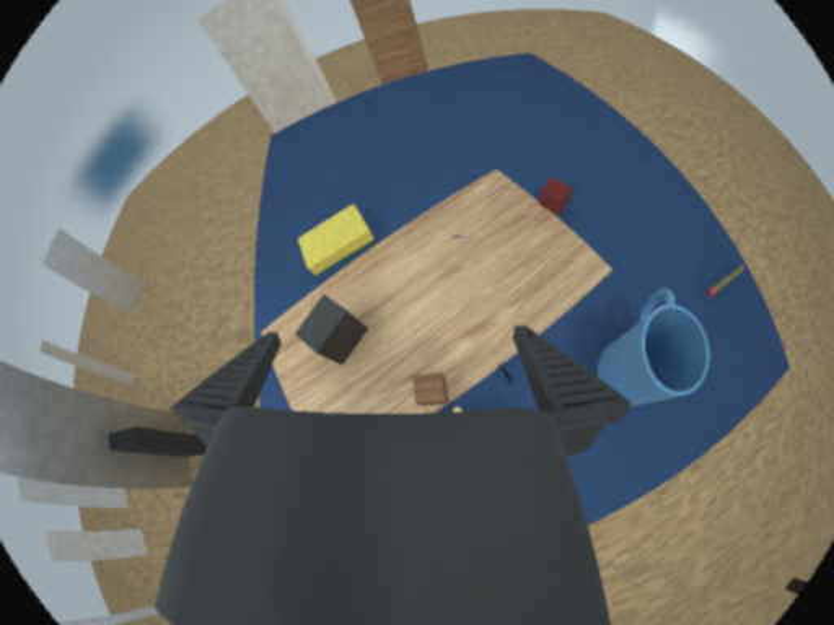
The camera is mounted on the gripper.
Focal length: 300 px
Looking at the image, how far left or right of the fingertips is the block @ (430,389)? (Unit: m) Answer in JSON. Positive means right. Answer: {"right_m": 0.023}
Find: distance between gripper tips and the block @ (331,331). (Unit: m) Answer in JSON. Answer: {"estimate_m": 0.210}
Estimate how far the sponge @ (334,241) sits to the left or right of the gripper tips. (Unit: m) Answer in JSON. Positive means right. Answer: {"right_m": -0.103}
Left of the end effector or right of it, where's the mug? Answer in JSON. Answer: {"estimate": "right"}
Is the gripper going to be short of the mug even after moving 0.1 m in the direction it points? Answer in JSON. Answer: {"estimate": false}
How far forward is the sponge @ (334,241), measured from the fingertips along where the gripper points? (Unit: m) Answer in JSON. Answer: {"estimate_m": 0.297}
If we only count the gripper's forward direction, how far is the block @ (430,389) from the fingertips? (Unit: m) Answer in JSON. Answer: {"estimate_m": 0.109}
